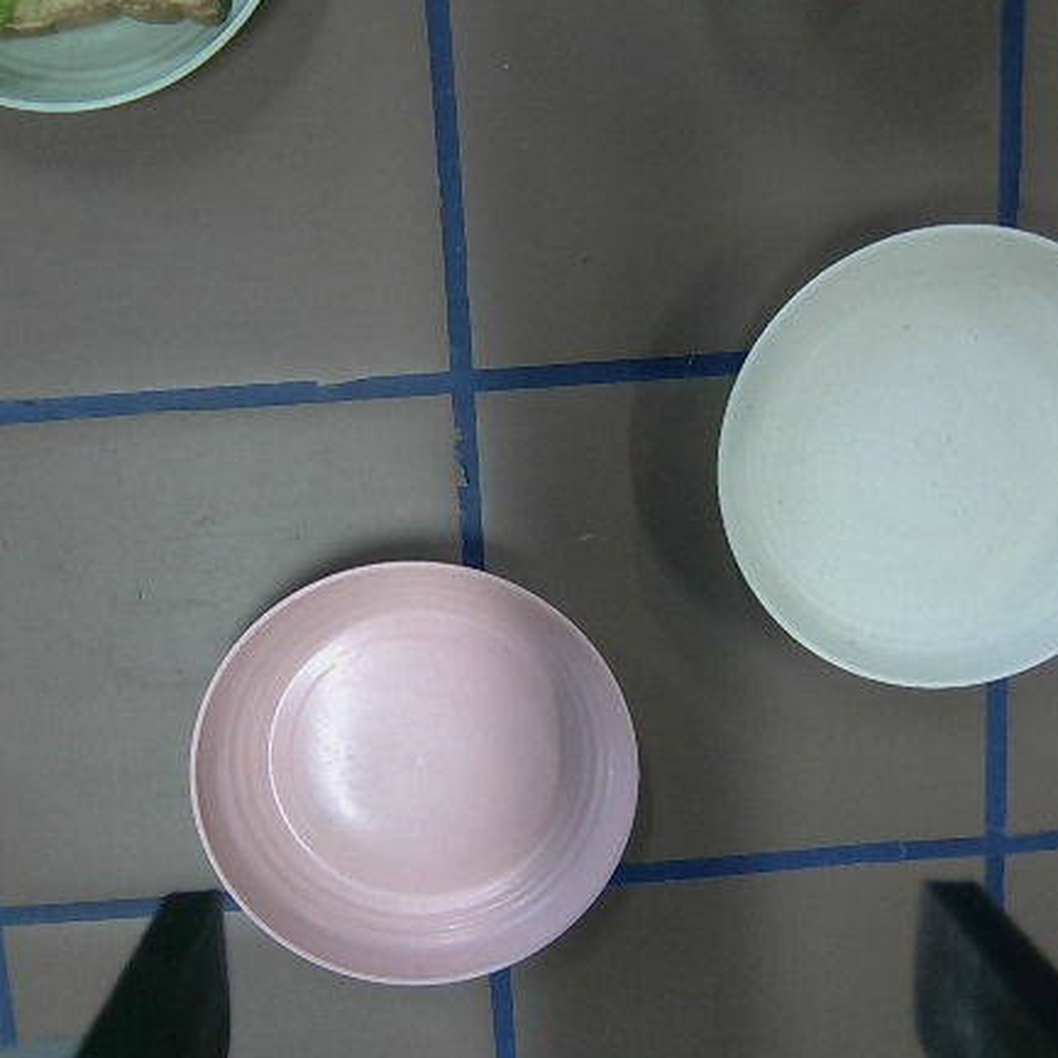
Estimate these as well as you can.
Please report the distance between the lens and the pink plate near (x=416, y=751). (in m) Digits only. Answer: 0.531
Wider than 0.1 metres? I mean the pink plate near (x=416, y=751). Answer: yes
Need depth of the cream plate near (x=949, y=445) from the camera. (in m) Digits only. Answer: 0.508
